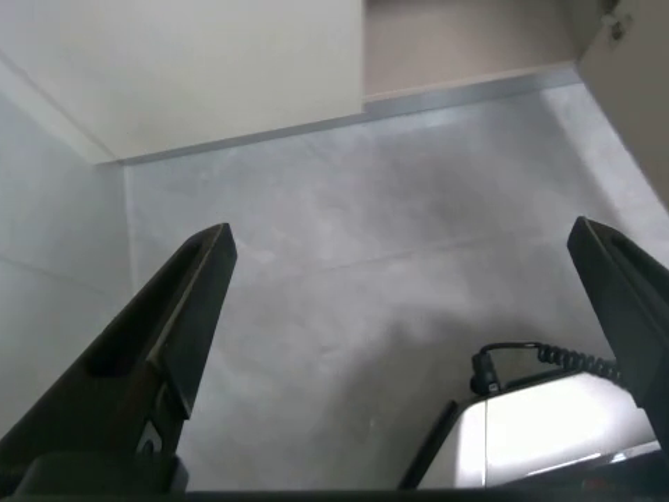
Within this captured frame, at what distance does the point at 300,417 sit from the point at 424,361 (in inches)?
8.64

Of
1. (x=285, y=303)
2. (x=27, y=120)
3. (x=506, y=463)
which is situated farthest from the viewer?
(x=285, y=303)

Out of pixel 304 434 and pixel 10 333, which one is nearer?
pixel 10 333

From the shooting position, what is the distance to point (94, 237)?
705mm

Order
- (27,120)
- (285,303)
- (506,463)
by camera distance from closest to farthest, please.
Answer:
(506,463) → (27,120) → (285,303)

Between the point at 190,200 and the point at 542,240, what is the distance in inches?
25.16

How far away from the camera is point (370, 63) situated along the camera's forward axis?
75.0 cm

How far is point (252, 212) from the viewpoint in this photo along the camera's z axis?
0.832 meters

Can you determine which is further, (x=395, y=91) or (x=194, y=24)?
(x=395, y=91)

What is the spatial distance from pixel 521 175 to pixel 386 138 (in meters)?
0.262

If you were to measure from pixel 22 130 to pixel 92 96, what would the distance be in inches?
3.57

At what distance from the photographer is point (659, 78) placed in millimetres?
591

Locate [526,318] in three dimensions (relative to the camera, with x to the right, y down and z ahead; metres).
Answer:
(0.327, 0.116, 0.749)

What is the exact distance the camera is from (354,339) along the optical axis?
2.486 feet

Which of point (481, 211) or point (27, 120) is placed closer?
point (27, 120)

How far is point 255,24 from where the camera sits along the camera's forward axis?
54.6 centimetres

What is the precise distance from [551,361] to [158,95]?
2.007 ft

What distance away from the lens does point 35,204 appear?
0.585 meters

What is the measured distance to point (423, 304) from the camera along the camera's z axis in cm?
76.7

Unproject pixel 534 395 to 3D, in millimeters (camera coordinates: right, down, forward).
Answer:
(221, 160, 483)

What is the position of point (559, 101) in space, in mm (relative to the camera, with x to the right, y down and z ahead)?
(441, -294, 857)

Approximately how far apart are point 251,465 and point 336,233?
1.316 ft

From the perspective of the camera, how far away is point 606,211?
2.601ft
